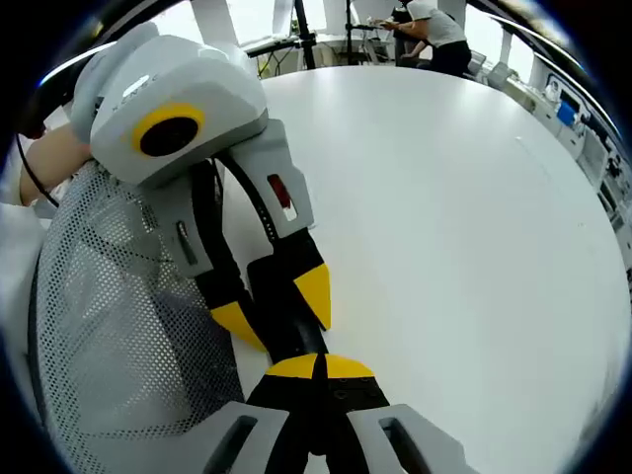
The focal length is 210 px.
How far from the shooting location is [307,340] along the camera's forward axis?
133 millimetres

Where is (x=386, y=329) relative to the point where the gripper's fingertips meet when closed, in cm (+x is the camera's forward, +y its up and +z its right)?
(1.5, -0.1, 4.0)

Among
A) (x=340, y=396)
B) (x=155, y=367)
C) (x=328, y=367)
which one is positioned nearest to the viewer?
(x=340, y=396)

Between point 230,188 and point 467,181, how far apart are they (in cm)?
28.6

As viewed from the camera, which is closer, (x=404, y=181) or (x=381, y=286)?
(x=381, y=286)

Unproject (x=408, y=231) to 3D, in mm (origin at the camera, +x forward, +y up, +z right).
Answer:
(175, 20, 82)

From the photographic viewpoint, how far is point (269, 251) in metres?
0.18

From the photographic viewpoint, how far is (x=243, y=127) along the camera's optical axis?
77 millimetres

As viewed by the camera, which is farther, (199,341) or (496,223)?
(496,223)

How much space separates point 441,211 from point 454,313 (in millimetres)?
101

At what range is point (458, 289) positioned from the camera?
14.6cm

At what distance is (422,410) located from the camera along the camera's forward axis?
0.359ft

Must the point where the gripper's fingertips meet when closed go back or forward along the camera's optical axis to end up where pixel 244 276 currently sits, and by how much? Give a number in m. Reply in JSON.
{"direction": "forward", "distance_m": 0.045}

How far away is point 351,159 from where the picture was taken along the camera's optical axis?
22.3 centimetres

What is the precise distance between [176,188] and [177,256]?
0.04 meters

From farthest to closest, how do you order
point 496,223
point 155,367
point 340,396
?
point 496,223, point 155,367, point 340,396

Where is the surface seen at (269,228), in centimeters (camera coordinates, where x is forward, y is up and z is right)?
(12.0, 1.5, -2.8)

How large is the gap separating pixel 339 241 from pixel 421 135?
21.6cm

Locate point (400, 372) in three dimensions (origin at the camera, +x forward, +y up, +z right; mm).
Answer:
(126, -87, 61)

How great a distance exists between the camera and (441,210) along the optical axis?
0.592 ft

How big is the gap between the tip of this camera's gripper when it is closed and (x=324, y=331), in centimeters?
2.1

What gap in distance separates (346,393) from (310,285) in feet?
0.23

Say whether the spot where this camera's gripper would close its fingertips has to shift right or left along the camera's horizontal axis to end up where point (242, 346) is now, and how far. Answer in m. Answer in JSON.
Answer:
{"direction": "left", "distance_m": 0.071}

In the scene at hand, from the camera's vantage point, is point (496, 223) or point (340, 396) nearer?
point (340, 396)

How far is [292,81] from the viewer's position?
0.40m

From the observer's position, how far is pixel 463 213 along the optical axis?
0.18 meters

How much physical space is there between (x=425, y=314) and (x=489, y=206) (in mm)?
158
